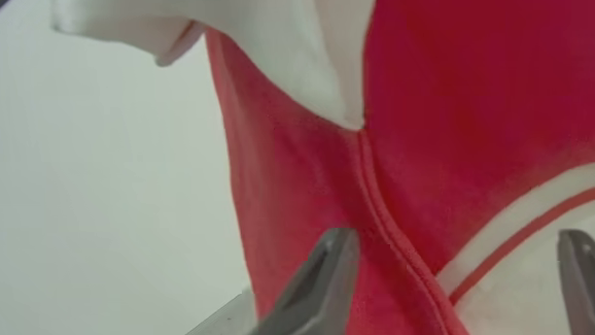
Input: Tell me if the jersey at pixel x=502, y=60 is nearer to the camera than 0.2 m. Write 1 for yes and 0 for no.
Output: 1
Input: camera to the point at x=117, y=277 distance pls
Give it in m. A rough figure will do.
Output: Its depth is about 0.78 m.
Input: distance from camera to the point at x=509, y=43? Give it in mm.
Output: 105 mm from the camera.
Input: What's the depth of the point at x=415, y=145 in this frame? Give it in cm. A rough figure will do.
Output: About 13 cm.
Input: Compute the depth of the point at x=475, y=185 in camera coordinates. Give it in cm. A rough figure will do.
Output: I'd say 13 cm.
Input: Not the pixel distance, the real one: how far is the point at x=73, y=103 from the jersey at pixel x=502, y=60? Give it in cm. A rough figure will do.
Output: Roughly 68 cm in a straight line.
